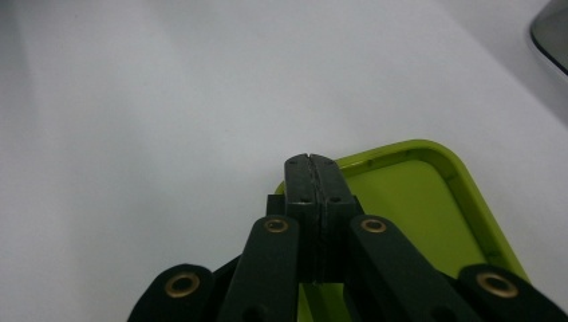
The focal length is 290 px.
[request] Where in the image can you see the green tray?
[reply] <429, 201>
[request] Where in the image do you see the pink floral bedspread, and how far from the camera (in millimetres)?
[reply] no pink floral bedspread in this image
